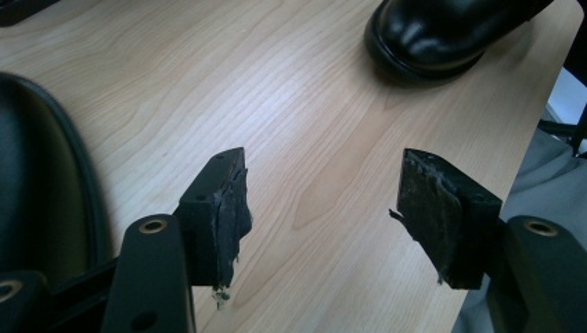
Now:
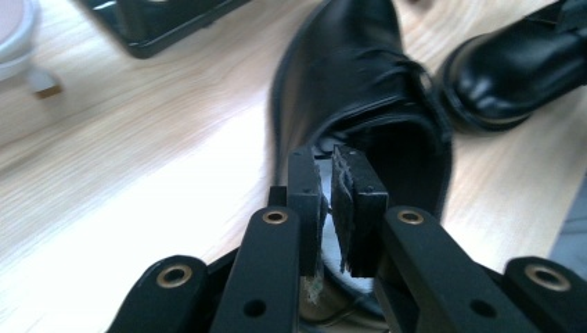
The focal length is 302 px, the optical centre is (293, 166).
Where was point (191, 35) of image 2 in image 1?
out of view
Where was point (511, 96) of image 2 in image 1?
[447, 37]
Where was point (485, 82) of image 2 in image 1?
[417, 24]
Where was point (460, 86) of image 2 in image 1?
[390, 32]
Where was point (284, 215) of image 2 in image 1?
on the gripper
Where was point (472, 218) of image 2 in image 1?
hidden
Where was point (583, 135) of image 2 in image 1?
[535, 80]
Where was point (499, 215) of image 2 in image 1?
hidden
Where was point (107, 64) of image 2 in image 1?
out of view
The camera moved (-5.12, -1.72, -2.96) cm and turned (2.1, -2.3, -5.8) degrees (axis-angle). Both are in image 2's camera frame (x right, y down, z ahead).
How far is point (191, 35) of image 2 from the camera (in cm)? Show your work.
In image 1: out of view, so can't triangulate
Depth by eye ≈ 25.1 cm
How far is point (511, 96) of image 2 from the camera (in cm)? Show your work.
In image 1: (447, 37)
Lens distortion: small
With the camera's turn undone = (447, 37) rotated by (-2.1, 2.3, 5.8) degrees = (472, 64)
Shift in x = 472 - 511 = -39 px
Pixels from centre = 472 - 293 = 179 px
Depth = (focal length · move right - pixels from centre · move ahead) / shift = (302 · (-5.12) - 179 · (-2.96)) / (-39) = (-1546.24 - (-529.84)) / (-39) = -1016.4 / (-39) = 26.1 cm
